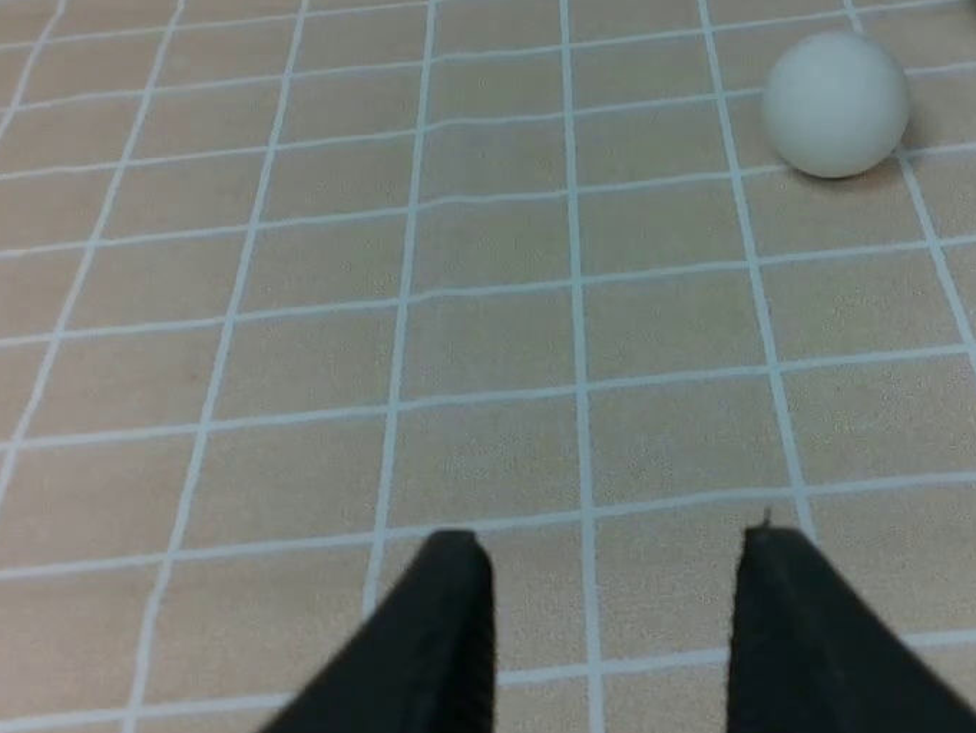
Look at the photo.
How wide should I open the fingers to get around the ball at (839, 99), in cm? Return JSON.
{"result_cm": 4.0}
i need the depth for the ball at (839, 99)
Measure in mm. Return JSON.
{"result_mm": 349}
